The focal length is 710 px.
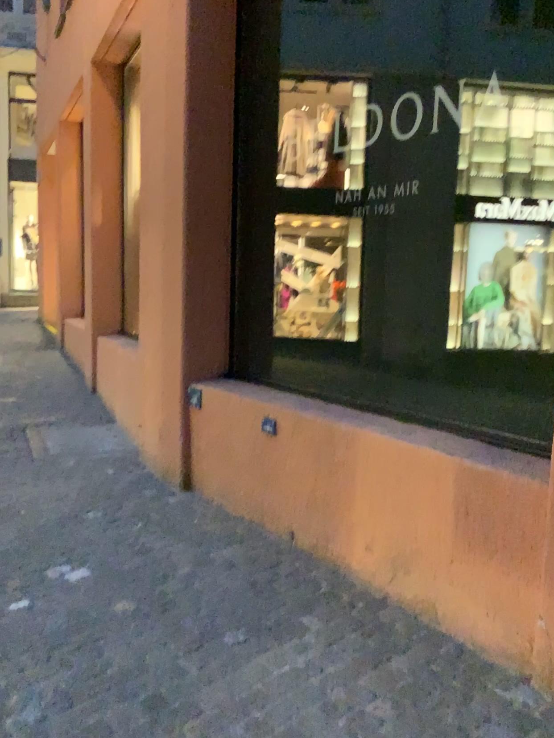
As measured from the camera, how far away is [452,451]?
2.58m

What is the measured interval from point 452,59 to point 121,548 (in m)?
2.57

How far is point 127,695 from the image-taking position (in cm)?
221

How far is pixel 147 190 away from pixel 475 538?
2986mm

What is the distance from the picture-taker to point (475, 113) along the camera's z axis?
8.94 feet

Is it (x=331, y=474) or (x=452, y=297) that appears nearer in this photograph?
(x=452, y=297)

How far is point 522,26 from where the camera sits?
2.53m

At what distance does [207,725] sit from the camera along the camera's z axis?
2074 millimetres

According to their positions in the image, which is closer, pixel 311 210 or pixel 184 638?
pixel 184 638

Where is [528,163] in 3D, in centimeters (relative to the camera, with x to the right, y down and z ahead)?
(90, -73, 254)

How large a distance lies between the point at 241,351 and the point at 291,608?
180cm

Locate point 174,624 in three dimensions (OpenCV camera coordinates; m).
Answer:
(-0.38, 0.94, 2.63)

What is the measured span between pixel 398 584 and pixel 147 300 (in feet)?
8.24

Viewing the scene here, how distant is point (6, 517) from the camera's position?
381 centimetres

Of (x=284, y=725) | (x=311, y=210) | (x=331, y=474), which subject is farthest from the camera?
(x=311, y=210)

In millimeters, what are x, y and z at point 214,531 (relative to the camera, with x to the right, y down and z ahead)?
(-313, 815, 3569)

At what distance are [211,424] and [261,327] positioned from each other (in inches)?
24.3

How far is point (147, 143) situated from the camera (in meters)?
4.34

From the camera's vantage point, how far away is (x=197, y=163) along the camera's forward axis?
3964 millimetres

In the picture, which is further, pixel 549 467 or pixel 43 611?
pixel 43 611

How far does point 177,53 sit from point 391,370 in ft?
7.12

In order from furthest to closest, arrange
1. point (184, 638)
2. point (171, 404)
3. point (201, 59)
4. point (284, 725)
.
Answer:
point (171, 404) > point (201, 59) > point (184, 638) > point (284, 725)

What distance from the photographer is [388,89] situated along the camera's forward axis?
10.2 feet
